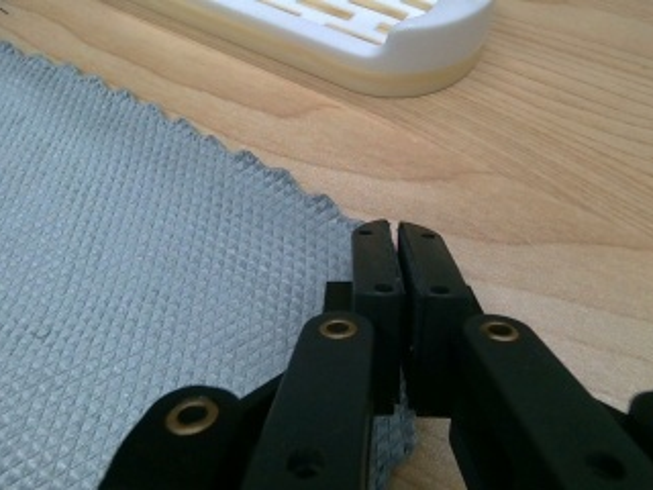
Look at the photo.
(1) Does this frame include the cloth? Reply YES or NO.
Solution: YES
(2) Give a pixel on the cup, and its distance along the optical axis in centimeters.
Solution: I don't see the cup anywhere in the frame.
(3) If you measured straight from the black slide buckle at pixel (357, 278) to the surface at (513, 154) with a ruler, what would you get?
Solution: There isn't a black slide buckle in this view.
